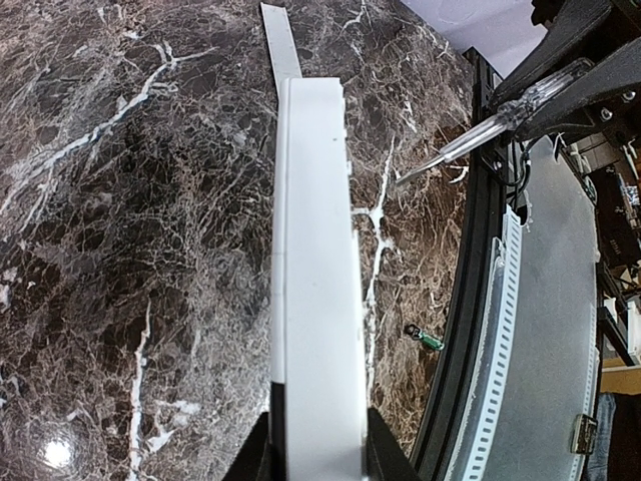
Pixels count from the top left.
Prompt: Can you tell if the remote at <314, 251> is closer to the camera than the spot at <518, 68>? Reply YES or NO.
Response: YES

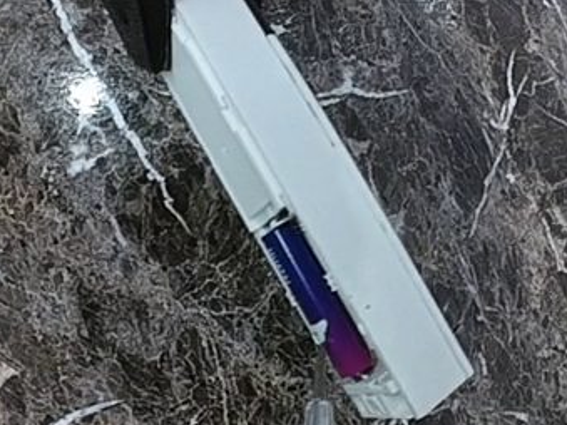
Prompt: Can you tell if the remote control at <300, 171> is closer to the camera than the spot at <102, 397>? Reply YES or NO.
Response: YES

